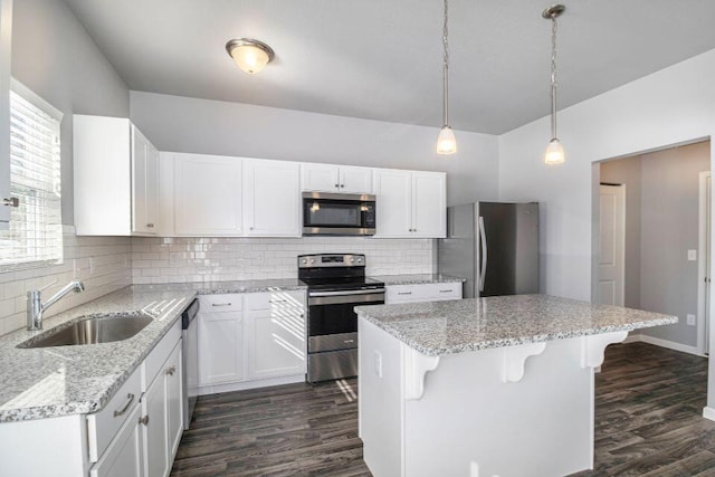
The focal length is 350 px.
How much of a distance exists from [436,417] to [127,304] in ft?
6.70

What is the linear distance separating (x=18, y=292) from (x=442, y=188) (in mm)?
3612

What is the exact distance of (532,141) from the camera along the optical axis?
4.15 meters

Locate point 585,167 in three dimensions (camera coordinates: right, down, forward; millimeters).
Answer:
(2316, -725, 3518)

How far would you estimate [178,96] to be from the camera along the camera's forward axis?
11.1ft

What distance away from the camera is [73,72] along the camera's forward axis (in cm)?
218

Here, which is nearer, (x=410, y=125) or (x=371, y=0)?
(x=371, y=0)

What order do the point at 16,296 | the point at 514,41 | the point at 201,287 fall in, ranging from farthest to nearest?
the point at 201,287 > the point at 514,41 > the point at 16,296

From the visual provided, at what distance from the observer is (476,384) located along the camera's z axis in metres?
1.73

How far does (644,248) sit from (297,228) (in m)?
4.44

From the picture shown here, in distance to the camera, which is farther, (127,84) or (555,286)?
(555,286)

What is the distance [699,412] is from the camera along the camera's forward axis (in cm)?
266

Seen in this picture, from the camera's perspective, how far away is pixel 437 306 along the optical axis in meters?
2.02

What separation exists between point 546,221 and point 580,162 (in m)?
0.73

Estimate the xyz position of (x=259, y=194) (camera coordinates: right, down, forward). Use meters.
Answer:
(-0.94, -0.42, 3.33)

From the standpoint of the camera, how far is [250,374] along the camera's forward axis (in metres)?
3.06

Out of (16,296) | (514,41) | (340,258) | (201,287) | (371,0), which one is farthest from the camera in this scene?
(340,258)

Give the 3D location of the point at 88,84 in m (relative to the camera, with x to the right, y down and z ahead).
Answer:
(-1.85, -1.06, 2.38)

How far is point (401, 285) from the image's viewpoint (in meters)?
3.54

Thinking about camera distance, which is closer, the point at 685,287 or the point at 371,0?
the point at 371,0

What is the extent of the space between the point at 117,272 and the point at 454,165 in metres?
3.81

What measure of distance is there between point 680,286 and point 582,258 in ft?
5.42

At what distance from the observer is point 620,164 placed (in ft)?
14.3
